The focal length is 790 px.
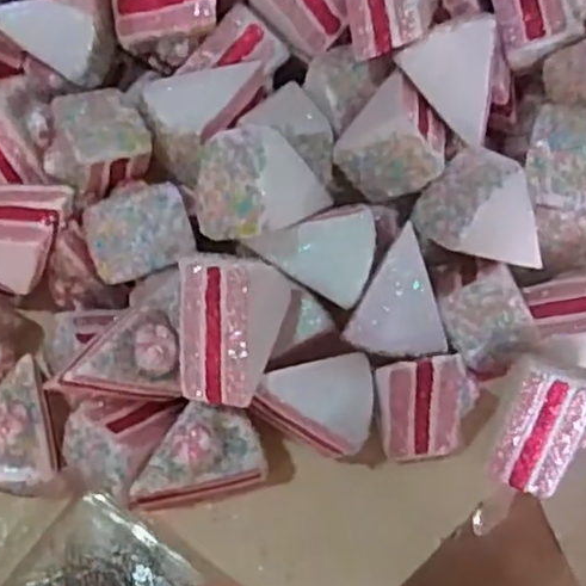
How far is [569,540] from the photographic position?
53.06 inches

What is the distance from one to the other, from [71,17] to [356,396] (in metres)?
0.35

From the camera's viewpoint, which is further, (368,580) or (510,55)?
(510,55)

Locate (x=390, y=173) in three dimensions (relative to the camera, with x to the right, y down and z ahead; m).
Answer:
(0.066, -0.080, 0.549)

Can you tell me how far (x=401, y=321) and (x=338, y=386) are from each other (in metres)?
0.06

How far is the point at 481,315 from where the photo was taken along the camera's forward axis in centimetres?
54.6

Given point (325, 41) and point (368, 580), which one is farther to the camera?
point (325, 41)

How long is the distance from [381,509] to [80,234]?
28.6 cm

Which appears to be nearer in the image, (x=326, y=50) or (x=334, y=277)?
(x=334, y=277)

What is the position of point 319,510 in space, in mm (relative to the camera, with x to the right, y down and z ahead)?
(18, 153, 548)

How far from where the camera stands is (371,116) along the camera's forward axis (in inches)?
21.98

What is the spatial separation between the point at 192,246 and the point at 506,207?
0.21m

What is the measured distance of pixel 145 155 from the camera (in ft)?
1.81

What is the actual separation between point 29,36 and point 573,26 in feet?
1.31

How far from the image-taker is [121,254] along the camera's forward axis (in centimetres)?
53.2

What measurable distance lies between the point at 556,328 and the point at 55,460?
36.3 cm

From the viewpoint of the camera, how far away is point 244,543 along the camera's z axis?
1.748ft

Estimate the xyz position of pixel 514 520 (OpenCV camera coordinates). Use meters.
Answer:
(0.224, 0.232, 0.799)

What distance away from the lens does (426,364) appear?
0.50 m

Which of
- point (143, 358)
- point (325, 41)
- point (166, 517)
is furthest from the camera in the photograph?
point (325, 41)

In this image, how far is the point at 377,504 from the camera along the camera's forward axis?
55.6 centimetres

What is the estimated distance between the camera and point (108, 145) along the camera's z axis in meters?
0.53

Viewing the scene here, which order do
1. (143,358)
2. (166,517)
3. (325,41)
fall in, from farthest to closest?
(325,41) > (166,517) > (143,358)
